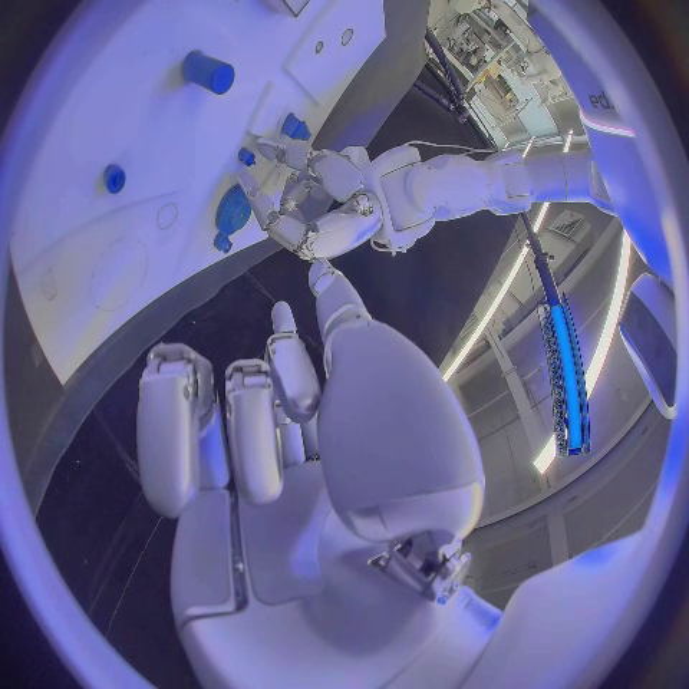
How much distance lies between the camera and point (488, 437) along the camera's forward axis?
188.5cm

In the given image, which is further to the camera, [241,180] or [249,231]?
[249,231]

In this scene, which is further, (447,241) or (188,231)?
(447,241)

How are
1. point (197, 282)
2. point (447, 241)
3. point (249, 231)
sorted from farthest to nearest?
point (447, 241)
point (249, 231)
point (197, 282)

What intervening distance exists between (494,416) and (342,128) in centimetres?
278.4

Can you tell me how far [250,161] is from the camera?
6.65 inches

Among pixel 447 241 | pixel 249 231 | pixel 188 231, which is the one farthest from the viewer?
pixel 447 241

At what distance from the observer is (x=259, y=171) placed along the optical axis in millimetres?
220

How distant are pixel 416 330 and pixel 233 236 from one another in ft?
3.201

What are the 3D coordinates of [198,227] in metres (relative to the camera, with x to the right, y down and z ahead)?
(-0.171, -0.115, 0.187)

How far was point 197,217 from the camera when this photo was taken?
17.4 cm

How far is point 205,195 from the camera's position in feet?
0.543

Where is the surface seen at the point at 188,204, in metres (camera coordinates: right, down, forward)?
(-0.158, -0.119, 0.150)

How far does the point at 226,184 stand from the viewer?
0.182 m

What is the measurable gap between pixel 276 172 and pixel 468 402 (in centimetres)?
297.5

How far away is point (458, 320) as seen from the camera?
40.01 inches

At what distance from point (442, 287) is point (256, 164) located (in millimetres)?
992

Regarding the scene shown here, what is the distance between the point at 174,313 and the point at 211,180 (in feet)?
0.560

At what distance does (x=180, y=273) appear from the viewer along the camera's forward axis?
0.658 ft

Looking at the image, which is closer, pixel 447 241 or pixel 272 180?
pixel 272 180

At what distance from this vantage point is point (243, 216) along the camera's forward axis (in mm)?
229

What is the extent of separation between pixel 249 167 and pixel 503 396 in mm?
2895

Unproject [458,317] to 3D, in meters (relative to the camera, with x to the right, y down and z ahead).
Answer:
(0.716, -0.122, 1.009)
